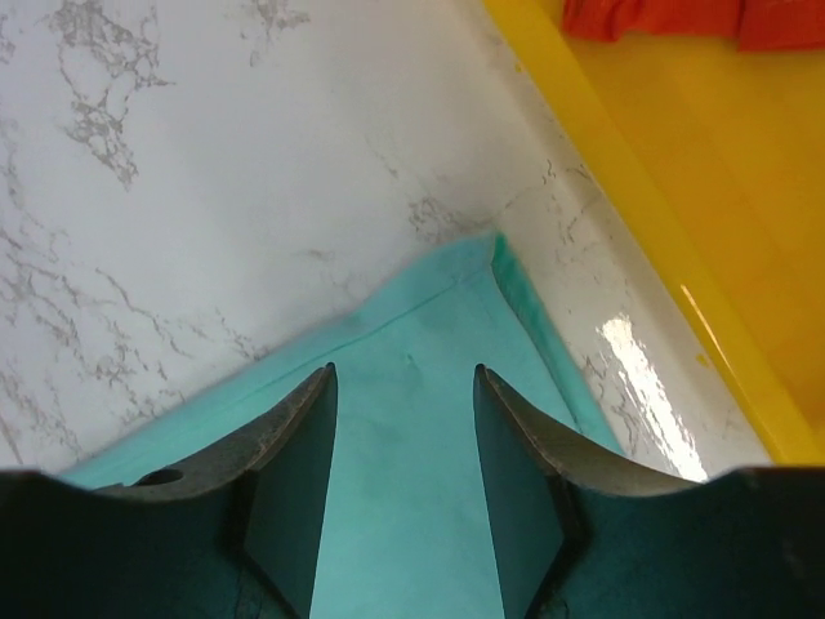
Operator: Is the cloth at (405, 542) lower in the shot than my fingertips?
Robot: yes
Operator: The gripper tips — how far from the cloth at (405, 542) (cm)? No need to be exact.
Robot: 12
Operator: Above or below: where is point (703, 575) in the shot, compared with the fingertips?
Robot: below
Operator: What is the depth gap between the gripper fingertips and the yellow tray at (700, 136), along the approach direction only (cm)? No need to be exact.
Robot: 8
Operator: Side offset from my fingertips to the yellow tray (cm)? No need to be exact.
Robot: right 11
